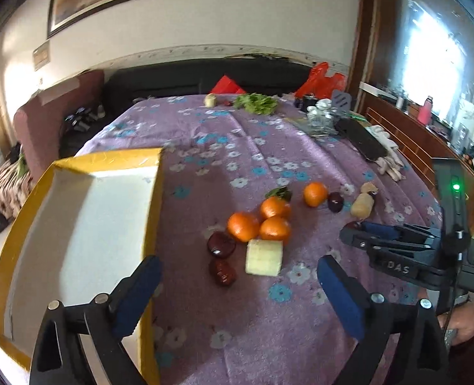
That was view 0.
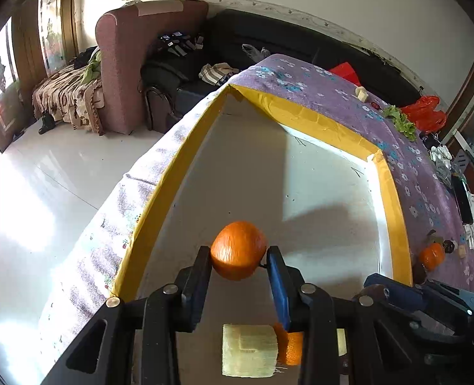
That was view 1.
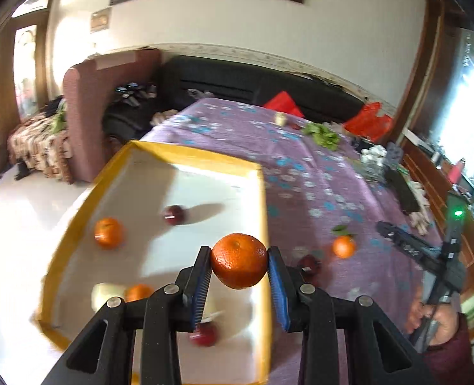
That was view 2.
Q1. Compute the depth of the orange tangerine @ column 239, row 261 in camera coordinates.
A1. ~10.7 cm

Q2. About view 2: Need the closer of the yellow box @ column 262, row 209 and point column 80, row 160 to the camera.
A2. the yellow box @ column 262, row 209

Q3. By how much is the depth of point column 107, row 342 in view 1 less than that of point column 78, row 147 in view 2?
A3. 94.9 cm

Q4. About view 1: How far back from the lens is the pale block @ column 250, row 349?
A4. ~8.2 cm

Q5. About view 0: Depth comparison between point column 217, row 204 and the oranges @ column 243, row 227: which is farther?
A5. point column 217, row 204

